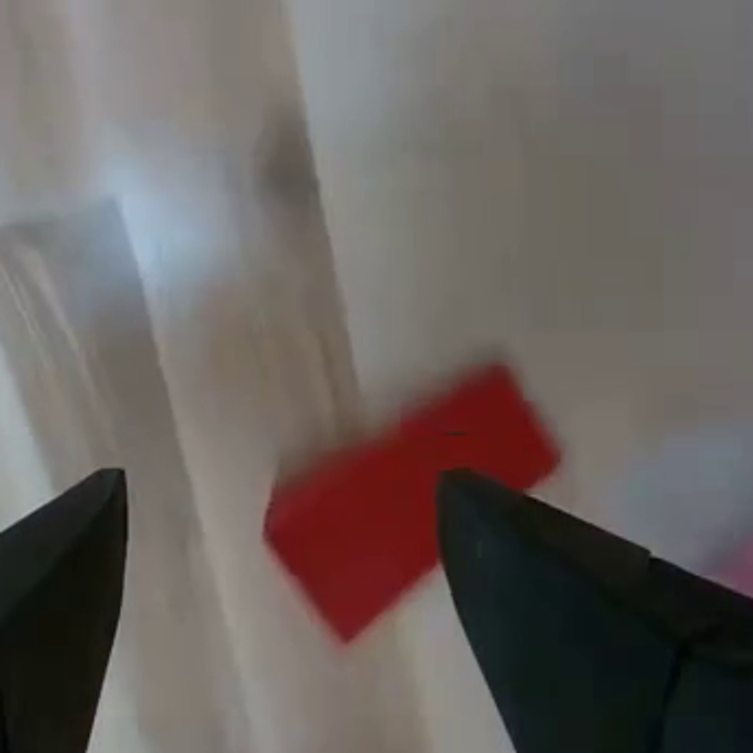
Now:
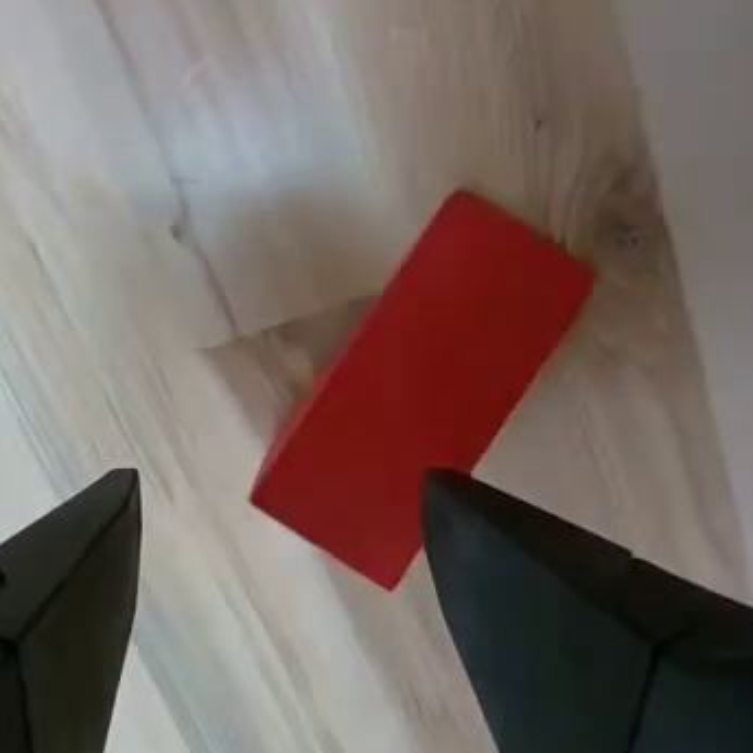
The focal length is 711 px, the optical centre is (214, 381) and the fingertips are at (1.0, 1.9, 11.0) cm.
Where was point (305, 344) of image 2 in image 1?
[40, 247]
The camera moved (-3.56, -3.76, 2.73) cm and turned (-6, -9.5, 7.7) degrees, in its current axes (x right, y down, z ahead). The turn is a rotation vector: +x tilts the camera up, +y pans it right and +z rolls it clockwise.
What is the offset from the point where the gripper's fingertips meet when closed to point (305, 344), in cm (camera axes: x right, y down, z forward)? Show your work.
Match in image 1: (40, 247)
Lens distortion: small
Without the rotation = (40, 247) rotated by (6, 9.5, -7.7) degrees = (137, 190)
Parallax in x = 137 − 305 = -168 px
Pixels from centre = 137 − 214 = -77 px
Depth = (focal length × move right − pixels from centre × move ahead) / parallax = (711 × (-3.56) − (-77) × 2.73) / (-168) = (-2531.16 − (-210.21)) / (-168) = -2320.95 / (-168) = 13.8 cm
Right of the camera = (x − centre x) × depth / focal length = (305 − 214) × 13.8 / 711 = 1.8 cm
Down from the camera = (y − centre y) × depth / focal length = (344 − 381) × 13.8 / 711 = -0.7 cm
From the fingertips = (right, down, depth) − fingertips = (1.8, -0.7, 13.8) − (1.0, 1.9, 11.0) = (0.8, -2.6, 2.8) cm
Is that point where the fingertips would close? no
